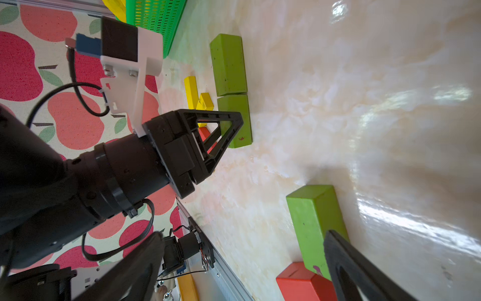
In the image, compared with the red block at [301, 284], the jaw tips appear higher.
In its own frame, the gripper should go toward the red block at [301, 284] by 56 mm to the right and 92 mm down.
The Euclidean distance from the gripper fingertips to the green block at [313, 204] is 66 mm.
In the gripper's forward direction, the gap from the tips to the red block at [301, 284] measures 25 mm.
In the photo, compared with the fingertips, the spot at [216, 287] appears lower.
